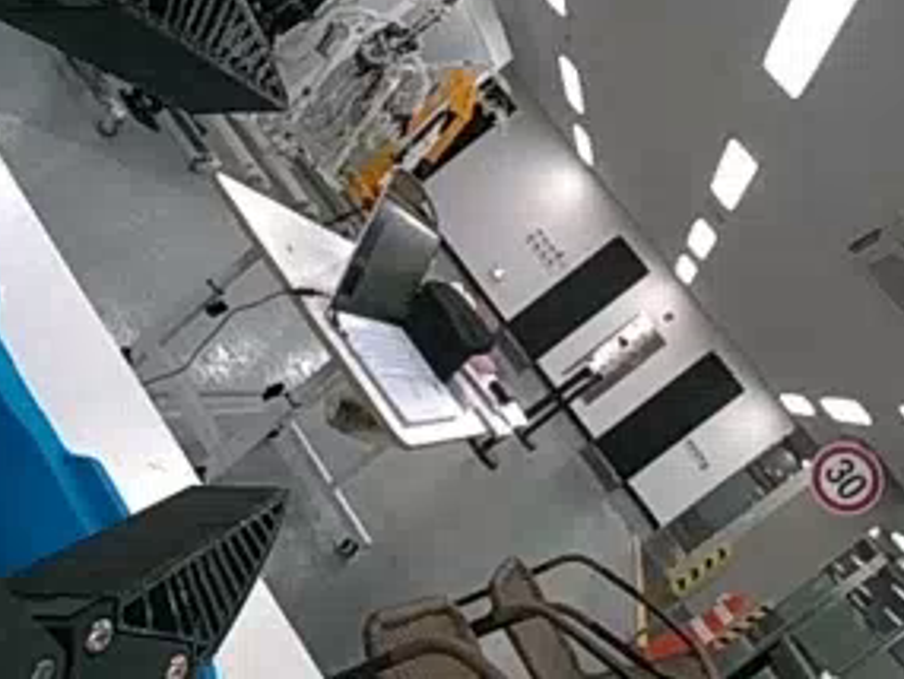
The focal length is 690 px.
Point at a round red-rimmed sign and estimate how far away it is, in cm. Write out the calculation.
Position in the image: (845, 477)
Edges: (850, 439), (850, 512)
Apparent size = 512 − 439 = 73 px
Actual size ≈ 47.4 cm
Distance = focal length × actual size / apparent size = 690 × 47.4 / 73 = 448.0 cm
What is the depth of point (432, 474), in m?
3.748
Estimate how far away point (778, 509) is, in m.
7.466
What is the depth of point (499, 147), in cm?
984.5
